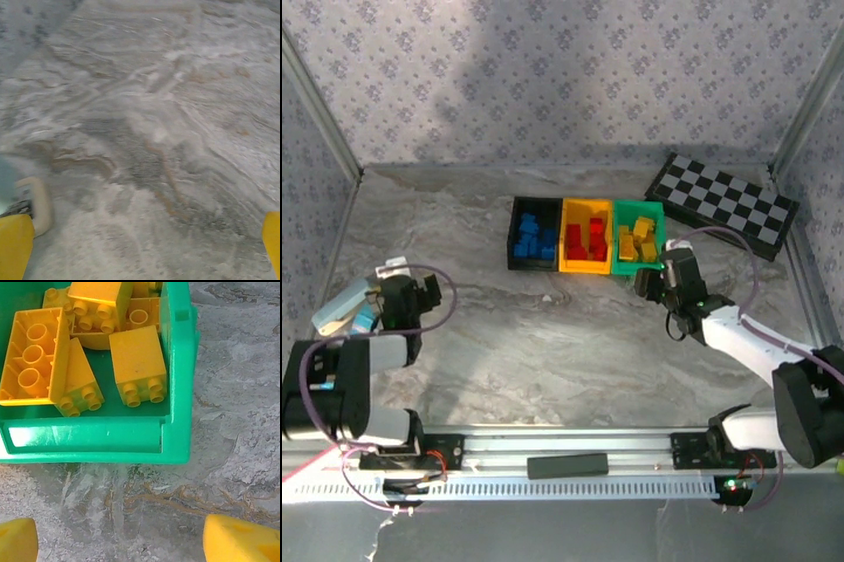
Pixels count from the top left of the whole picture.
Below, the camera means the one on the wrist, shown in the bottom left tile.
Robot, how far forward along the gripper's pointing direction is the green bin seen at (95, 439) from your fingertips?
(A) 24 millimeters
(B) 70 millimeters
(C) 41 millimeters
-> B
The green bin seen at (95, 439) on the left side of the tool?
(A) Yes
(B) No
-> A
